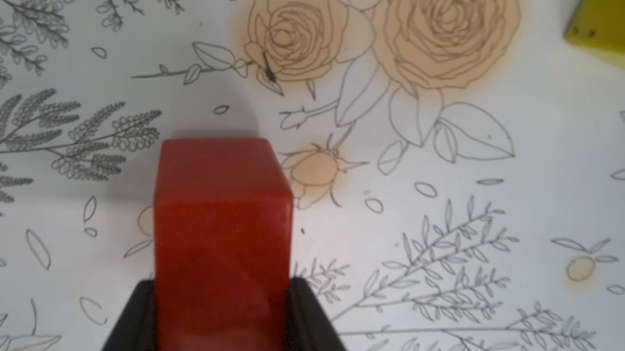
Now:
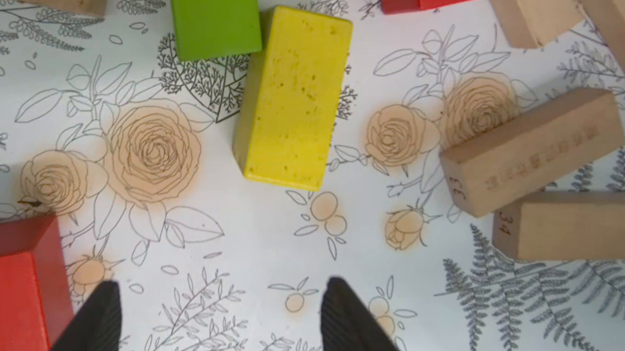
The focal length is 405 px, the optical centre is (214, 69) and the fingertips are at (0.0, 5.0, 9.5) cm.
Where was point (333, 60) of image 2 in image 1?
out of view
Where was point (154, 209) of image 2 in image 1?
[427, 100]
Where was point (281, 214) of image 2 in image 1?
[603, 143]
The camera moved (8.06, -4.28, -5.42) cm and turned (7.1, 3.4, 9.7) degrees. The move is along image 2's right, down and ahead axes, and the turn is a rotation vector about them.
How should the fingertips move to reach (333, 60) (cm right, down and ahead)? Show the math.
Match in image 1: out of view, so can't triangulate
Estimated depth ≈ 14.4 cm
Right of the camera = (x − centre x) × depth ÷ focal length = (333 − 214) × 14.4 ÷ 405 = 4.2 cm
Down from the camera = (y − centre y) × depth ÷ focal length = (60 − 69) × 14.4 ÷ 405 = -0.3 cm
Offset = (right, down, depth) − fingertips = (4.2, -0.3, 14.4) − (0.0, 5.0, 9.5) = (4.2, -5.3, 4.9) cm
Between the fingers? no
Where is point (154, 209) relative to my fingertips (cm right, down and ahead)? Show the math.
Match in image 1: (427, 100)
Lens distortion: small
Corrected for the turn = (427, 100) rotated by (-7.1, -3.4, -9.7) degrees = (406, 115)
Shift in x = 406 − 154 = 252 px
Pixels from centre = 406 − 214 = 192 px
Depth = (focal length × move right − pixels from centre × move ahead) ÷ shift = (405 × 8.06 − 192 × (-5.42)) ÷ 252 = (3264.3 − (-1040.64)) ÷ 252 = 4304.94 ÷ 252 = 17.1 cm
Right of the camera ≈ -2.6 cm
Down from the camera ≈ 5.6 cm
Offset = (right, down, depth) − fingertips = (-2.6, 5.6, 17.1) − (0.0, 5.0, 9.5) = (-2.6, 0.6, 7.6) cm
Between the fingers? no
